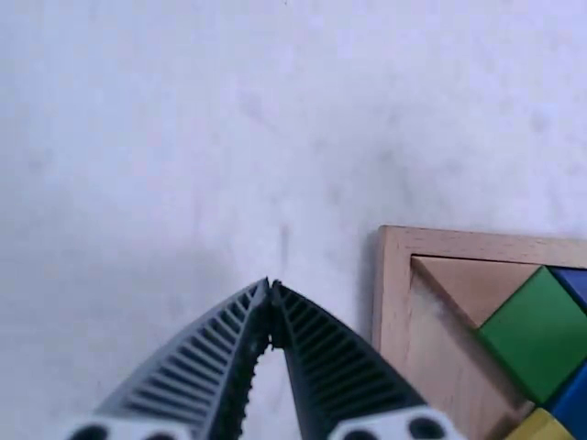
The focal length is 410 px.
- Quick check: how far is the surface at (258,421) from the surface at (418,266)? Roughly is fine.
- Roughly 8 cm
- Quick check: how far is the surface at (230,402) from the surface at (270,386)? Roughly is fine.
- Roughly 6 cm
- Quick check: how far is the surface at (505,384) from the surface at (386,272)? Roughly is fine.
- Roughly 6 cm
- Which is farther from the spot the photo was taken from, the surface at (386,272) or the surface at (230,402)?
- The surface at (386,272)
